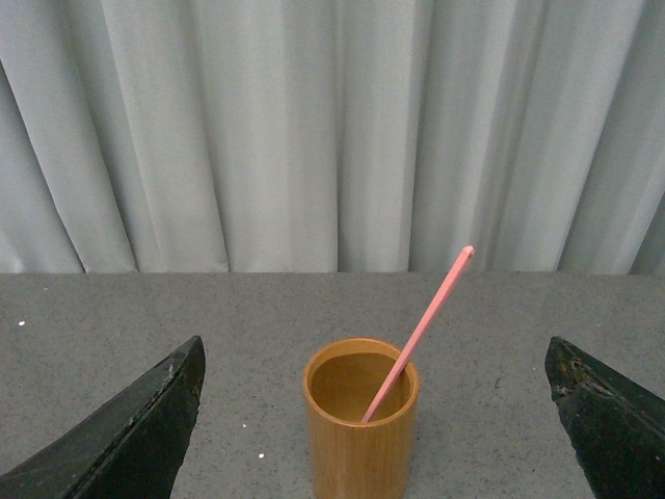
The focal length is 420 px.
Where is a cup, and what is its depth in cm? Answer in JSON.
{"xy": [358, 460], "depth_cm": 27.8}
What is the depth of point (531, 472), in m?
0.362
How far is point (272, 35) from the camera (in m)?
0.474
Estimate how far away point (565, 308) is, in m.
0.562
